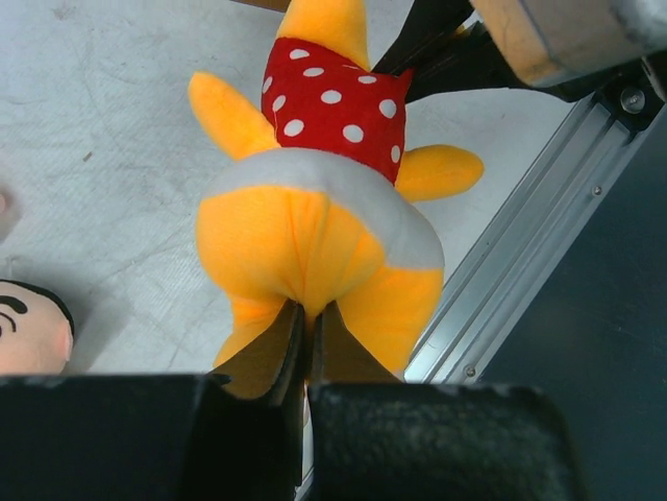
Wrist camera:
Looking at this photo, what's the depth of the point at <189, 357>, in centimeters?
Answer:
The point at <189, 357> sits about 38.4 cm away.
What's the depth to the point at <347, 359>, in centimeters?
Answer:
Maybe 8.7 cm.
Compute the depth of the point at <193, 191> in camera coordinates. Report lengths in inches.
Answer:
About 15.1 in from the camera.
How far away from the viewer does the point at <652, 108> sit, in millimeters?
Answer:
Approximately 439 mm.
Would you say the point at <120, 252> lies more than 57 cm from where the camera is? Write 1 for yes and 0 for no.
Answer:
0
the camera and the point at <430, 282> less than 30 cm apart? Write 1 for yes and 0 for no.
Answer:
1
